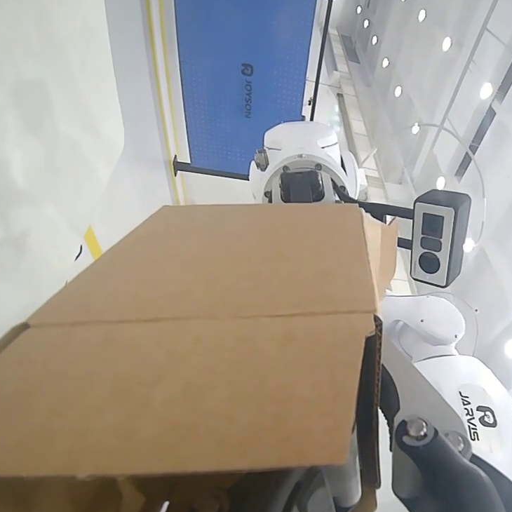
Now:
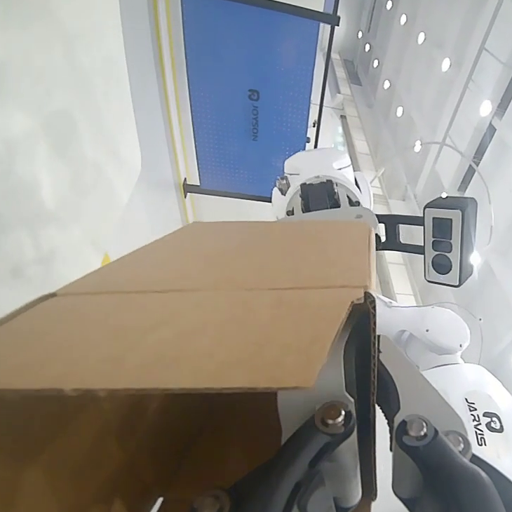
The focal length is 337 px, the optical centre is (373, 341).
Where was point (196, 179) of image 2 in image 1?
[186, 157]
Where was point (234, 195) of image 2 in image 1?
[226, 174]
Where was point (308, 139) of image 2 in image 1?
[303, 117]
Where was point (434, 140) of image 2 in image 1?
[432, 122]
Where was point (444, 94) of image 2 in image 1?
[444, 75]
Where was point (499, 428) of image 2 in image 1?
[492, 422]
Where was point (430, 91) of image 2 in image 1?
[430, 71]
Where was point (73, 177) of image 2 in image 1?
[48, 153]
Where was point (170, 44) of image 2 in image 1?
[160, 15]
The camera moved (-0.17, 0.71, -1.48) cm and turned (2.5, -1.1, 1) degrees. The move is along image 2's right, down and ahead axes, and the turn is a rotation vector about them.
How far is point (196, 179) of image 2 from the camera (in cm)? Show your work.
Match in image 1: (186, 157)
Lens distortion: too large to triangulate
Depth ≈ 301.2 cm
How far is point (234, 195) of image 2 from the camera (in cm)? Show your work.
Match in image 1: (226, 174)
Lens distortion: small
Without the rotation = (226, 174) rotated by (-2.5, 1.1, -1) degrees = (234, 196)
Shift in y = 196 - 195 = 1 px, too small to triangulate
Depth ≈ 320.3 cm
